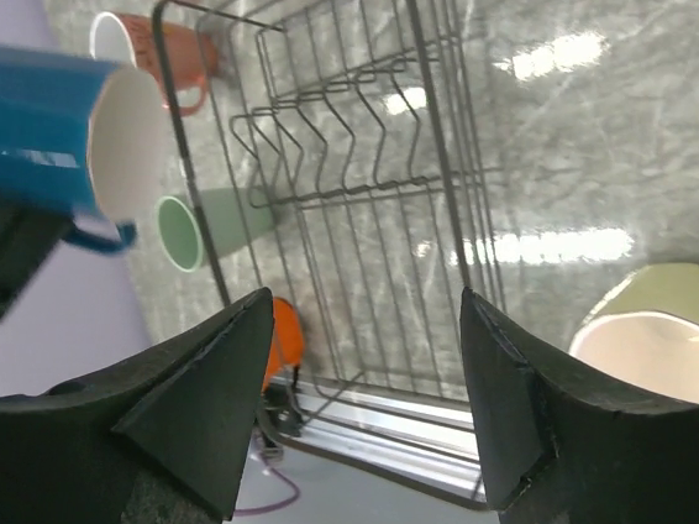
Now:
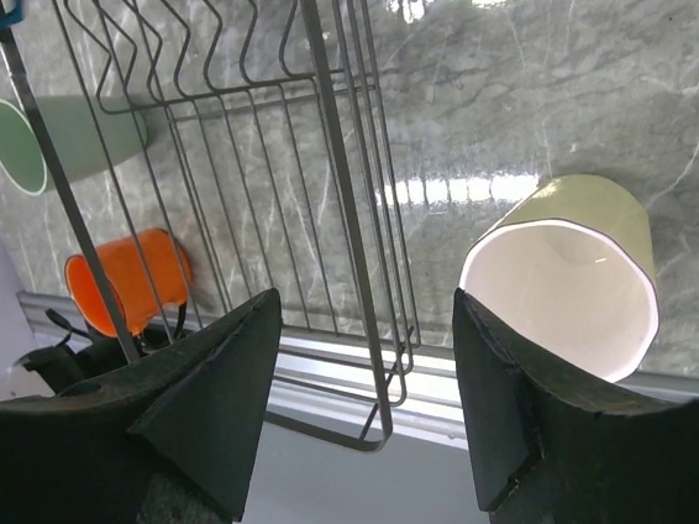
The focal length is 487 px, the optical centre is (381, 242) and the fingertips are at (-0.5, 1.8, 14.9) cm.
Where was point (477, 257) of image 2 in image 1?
[585, 340]
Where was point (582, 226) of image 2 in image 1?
[677, 317]
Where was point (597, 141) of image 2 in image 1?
[687, 231]
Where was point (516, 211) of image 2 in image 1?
[615, 298]
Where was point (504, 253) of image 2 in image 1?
[606, 336]
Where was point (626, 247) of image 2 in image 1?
out of view
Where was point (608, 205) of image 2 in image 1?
out of view
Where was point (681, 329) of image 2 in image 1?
out of view
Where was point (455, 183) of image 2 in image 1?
[553, 265]
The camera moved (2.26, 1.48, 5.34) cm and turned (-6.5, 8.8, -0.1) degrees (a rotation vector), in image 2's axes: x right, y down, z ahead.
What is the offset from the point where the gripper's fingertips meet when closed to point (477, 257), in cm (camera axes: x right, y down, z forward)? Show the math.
Same point in image 1: (585, 340)
Lens distortion: small
With the camera's turn undone = (585, 340) rotated by (6.5, -8.8, 0.1) degrees = (499, 280)
Parallax in y = 280 - 257 = 23 px
Pixels from centre = 280 - 242 = 38 px
Depth = (focal length × move down - pixels from centre × move ahead) / parallax = (487 × 1.48 - 38 × 5.34) / 23 = (720.76 - 202.92) / 23 = 517.84 / 23 = 22.5 cm
Right of the camera = (x - centre x) × depth / focal length = (477 - 381) × 22.5 / 487 = 4.4 cm
Down from the camera = (y - centre y) × depth / focal length = (257 - 242) × 22.5 / 487 = 0.7 cm
Offset = (right, down, depth) - fingertips = (4.4, 0.7, 22.5) - (-0.5, 1.8, 14.9) = (4.9, -1.1, 7.6) cm
Between the fingers? no
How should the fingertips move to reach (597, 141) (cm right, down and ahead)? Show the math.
Same point in image 1: (687, 231)
Lens distortion: small
With the camera's turn undone = (687, 231) rotated by (6.5, -8.8, 0.1) degrees = (593, 179)
Parallax in y = 179 - 141 = 38 px
Pixels from centre = 179 - 242 = -63 px
Depth = (focal length × move down - pixels from centre × move ahead) / parallax = (487 × 1.48 - (-63) × 5.34) / 38 = (720.76 - (-336.42)) / 38 = 1057.18 / 38 = 27.8 cm
Right of the camera = (x - centre x) × depth / focal length = (597 - 381) × 27.8 / 487 = 12.3 cm
Down from the camera = (y - centre y) × depth / focal length = (141 - 242) × 27.8 / 487 = -5.8 cm
Offset = (right, down, depth) - fingertips = (12.3, -5.8, 27.8) - (-0.5, 1.8, 14.9) = (12.8, -7.6, 12.9) cm
Between the fingers? no
